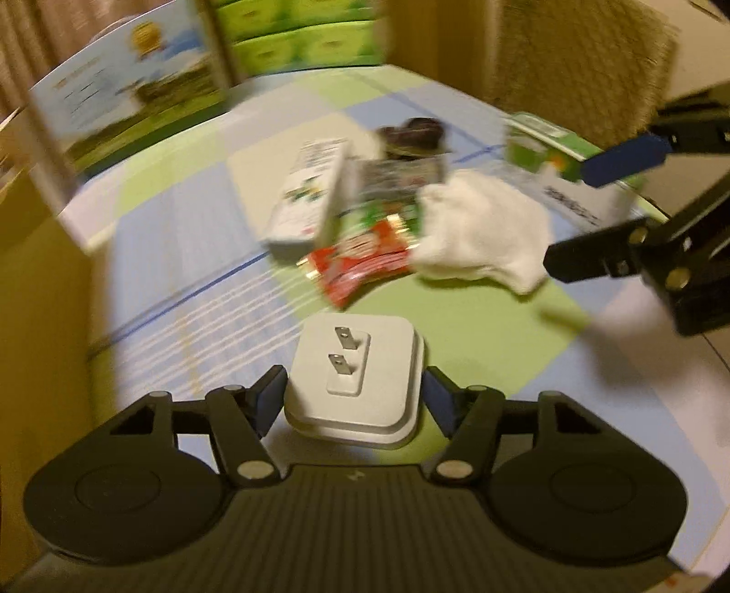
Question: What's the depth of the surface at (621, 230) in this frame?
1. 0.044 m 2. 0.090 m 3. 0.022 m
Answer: 2.

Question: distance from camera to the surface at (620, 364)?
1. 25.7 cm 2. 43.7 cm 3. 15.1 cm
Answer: 3.

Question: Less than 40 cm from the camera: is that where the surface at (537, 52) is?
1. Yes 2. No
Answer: 2.

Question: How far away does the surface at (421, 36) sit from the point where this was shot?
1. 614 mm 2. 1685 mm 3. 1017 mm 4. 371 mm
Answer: 1.

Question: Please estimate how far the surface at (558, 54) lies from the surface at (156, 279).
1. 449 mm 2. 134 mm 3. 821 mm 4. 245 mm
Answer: 3.

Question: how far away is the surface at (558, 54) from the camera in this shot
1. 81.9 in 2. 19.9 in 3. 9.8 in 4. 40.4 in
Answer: 2.

